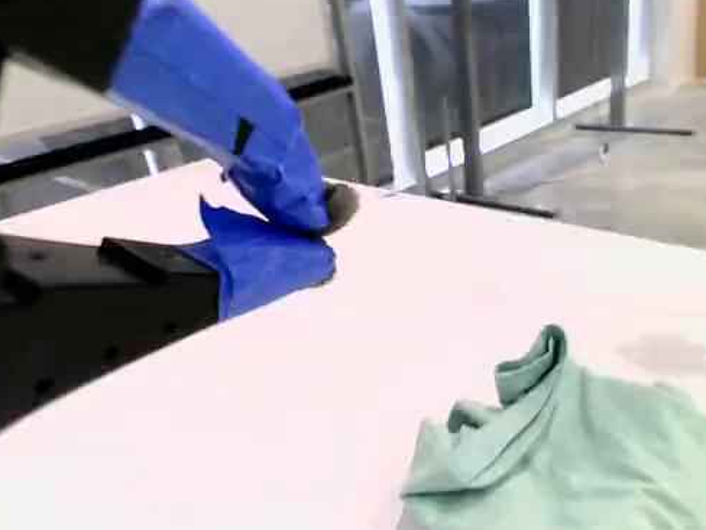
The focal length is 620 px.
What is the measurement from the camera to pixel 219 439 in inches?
13.71

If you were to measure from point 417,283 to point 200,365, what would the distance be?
0.15m

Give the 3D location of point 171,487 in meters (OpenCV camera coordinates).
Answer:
(-0.092, 0.125, 0.330)

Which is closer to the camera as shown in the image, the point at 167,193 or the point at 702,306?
the point at 702,306

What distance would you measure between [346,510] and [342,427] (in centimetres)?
5.1

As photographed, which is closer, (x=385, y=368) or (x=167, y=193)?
(x=385, y=368)

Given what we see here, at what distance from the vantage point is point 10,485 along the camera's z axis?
1.203 feet

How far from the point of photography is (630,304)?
0.35 meters

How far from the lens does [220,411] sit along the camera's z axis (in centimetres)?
36.6

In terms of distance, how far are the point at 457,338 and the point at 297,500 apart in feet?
0.43

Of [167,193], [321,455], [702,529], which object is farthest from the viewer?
[167,193]

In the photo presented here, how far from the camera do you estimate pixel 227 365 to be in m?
0.40

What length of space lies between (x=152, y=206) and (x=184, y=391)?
331 mm

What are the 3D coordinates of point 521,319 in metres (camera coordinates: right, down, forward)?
(0.099, 0.035, 0.360)

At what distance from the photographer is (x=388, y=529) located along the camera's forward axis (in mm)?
271

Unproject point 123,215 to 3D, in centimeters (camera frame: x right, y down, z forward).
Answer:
(-23.6, -5.7, 66.4)

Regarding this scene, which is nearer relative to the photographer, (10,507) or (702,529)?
(702,529)

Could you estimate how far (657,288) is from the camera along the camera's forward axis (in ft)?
1.15

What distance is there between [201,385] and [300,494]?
11.9 cm

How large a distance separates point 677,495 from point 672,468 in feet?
0.04

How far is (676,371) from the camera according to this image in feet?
0.98

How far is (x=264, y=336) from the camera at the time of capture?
1.359 feet

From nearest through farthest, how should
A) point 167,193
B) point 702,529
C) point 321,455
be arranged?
1. point 702,529
2. point 321,455
3. point 167,193
